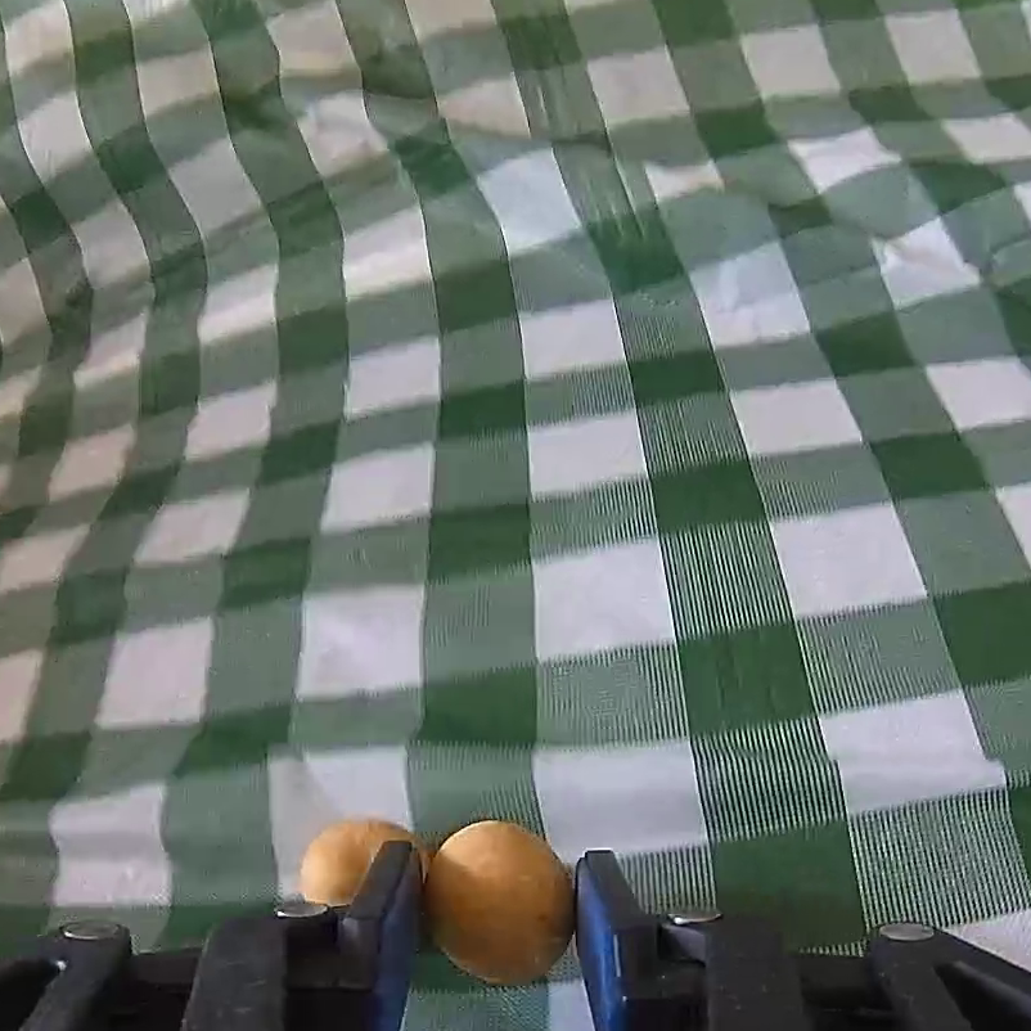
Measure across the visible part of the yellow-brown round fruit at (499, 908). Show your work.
Physical size ≈ 2.3 cm
Edge pixels: (499, 822), (499, 984)
Apparent size = 984 - 822 = 162 px
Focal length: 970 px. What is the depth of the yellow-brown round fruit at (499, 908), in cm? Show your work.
Distance from the camera = focal length × physical size / apparent size = 970 × 2.3 / 162 = 13.8 cm
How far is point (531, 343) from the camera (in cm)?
31.4
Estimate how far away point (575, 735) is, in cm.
21.0
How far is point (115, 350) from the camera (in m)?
0.371
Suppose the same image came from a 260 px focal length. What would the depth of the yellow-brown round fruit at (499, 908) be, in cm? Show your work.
Distance from the camera = focal length × physical size / apparent size = 260 × 2.3 / 162 = 3.7 cm
